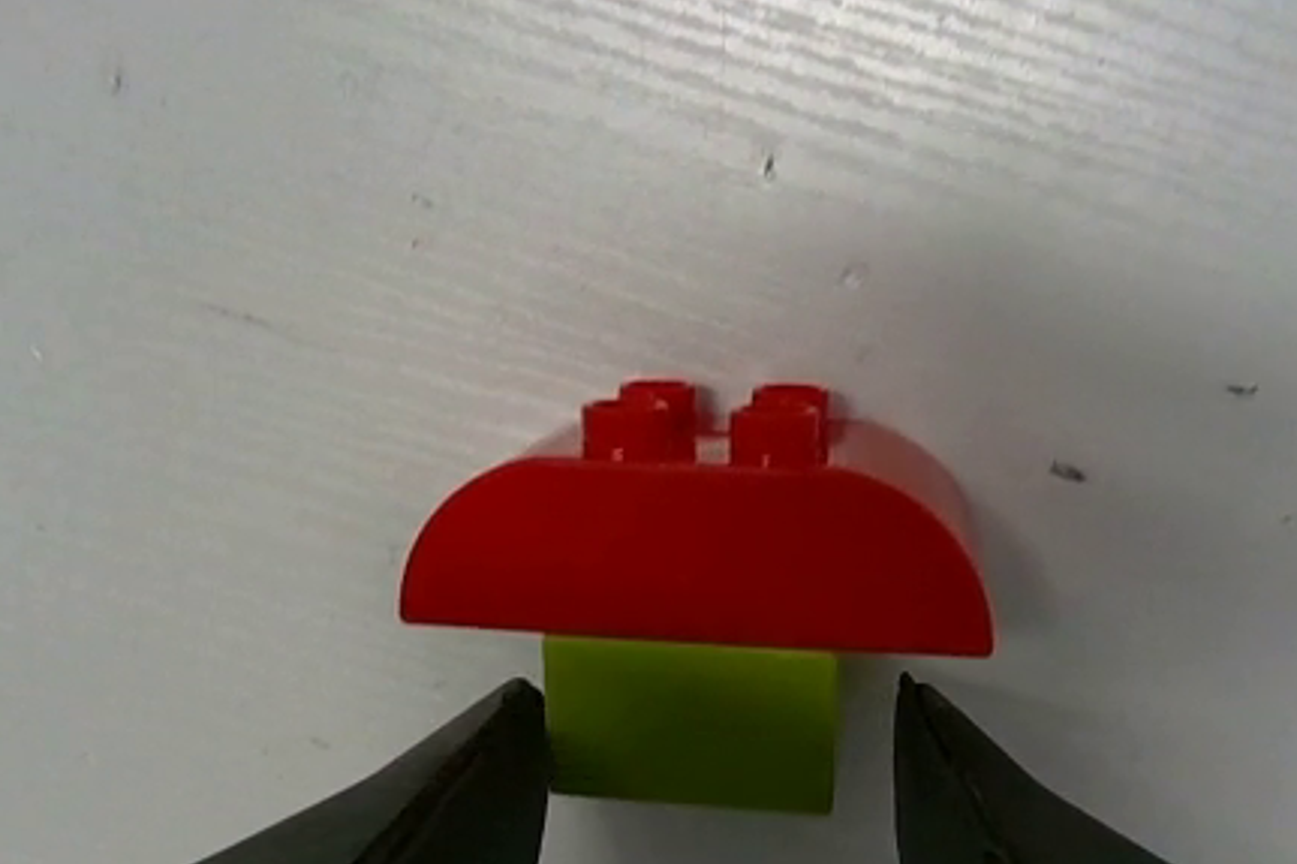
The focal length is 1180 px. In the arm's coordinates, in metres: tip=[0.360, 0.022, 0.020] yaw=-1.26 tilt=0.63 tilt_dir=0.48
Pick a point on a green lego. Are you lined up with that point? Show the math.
Green lego: pixel (651, 721)
Where the gripper would land if lowered straight down: (718, 711)
Gap right in the picture ≈ -0.004 m
Gap up in the picture ≈ 0.008 m
Picture right, in the arm's axes = (cos(yaw), sin(yaw)) = (cos(-1.26), sin(-1.26)) = (0.306, -0.952)
Picture up, in the arm's axes = (-sin(yaw), cos(yaw)) = (0.952, 0.306)
Move = gap right × picture right + gap up × picture up = -0.004 × (0.306, -0.952) + 0.008 × (0.952, 0.306) = (0.006, 0.006) m
Goal = tip + move = (0.360, 0.022) + (0.006, 0.006) = (0.366, 0.028) m
Distance to move = √(0.006² + 0.006²) = 0.008 m
Lined up (within 0.02 m)? 0.008 < 0.02, so yes
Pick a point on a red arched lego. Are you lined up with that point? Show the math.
Red arched lego: pixel (789, 531)
Where the gripper would land if lowered straight down: (718, 711)
Gap right in the picture ≈ 0.011 m
Gap up in the picture ≈ 0.029 m
Picture right, in the arm's axes = (cos(yaw), sin(yaw)) = (cos(-1.26), sin(-1.26)) = (0.306, -0.952)
Picture up, in the arm's axes = (-sin(yaw), cos(yaw)) = (0.952, 0.306)
Move = gap right × picture right + gap up × picture up = 0.011 × (0.306, -0.952) + 0.029 × (0.952, 0.306) = (0.031, -0.002) m
Goal = tip + move = (0.360, 0.022) + (0.031, -0.002) = (0.391, 0.020) m
Distance to move = √(0.031² + (-0.002)²) = 0.031 m
Lined up (within 0.02 m)? 0.031 ≥ 0.02, so no
